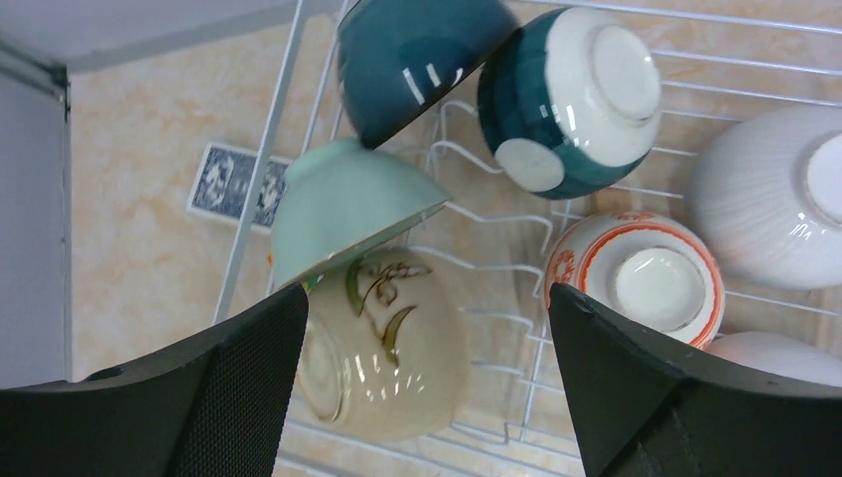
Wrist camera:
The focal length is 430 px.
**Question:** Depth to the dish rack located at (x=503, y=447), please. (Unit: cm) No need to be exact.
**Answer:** 32

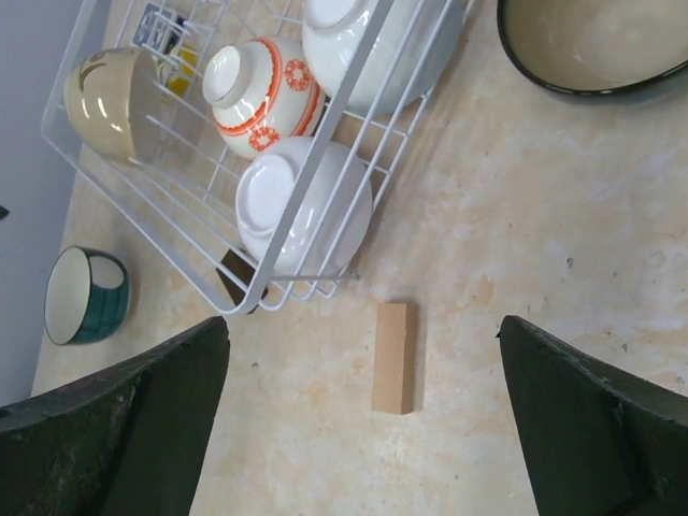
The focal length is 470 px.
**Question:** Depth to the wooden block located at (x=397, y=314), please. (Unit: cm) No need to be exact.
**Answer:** 32

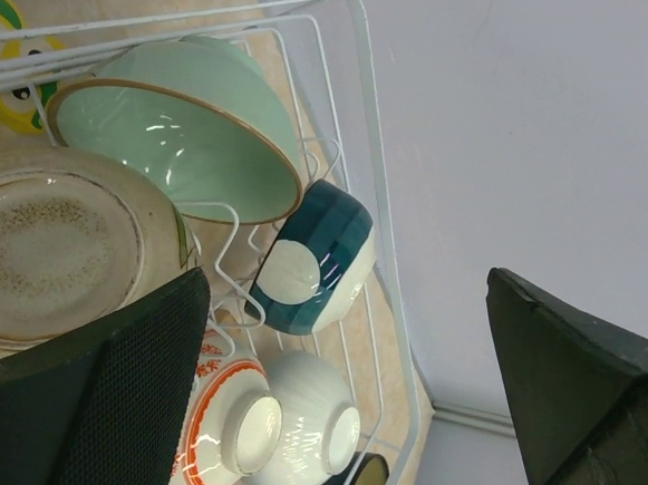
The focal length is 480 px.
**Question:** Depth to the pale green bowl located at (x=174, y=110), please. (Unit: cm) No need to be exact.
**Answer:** 24

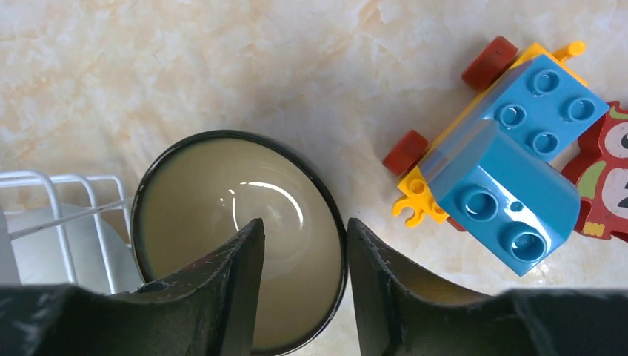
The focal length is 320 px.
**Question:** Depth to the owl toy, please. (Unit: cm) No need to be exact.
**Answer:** 16

